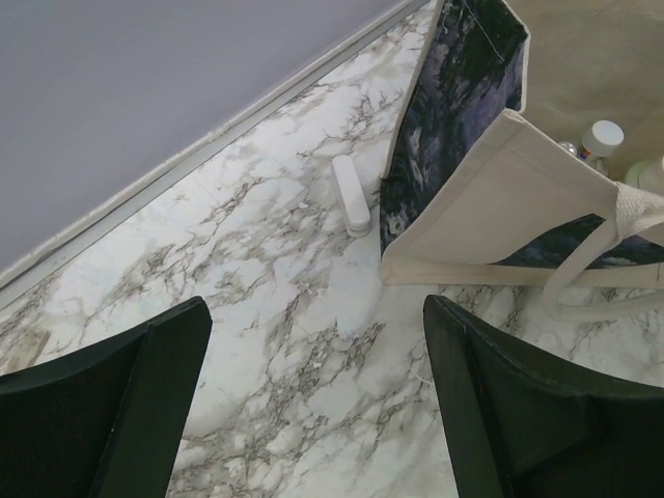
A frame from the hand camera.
How far to the side of the end effector does the white cap @ (600,140) lie?
A. right by 10.2in
B. left by 10.2in
A. right by 10.2in
how far do I still have to push forward to be even with the white cap @ (600,140)
A. 46.0in
B. 4.4in
C. 9.6in
D. 21.0in
C. 9.6in
